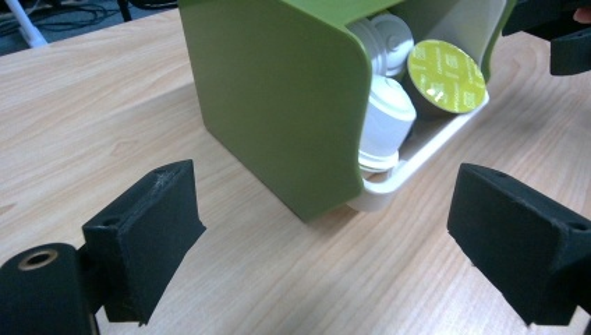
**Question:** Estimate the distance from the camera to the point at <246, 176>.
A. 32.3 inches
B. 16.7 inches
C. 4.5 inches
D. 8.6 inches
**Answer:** D

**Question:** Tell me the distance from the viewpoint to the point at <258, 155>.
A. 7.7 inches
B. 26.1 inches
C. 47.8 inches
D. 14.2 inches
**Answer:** A

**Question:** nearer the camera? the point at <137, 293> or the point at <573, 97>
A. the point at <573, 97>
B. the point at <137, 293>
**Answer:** B

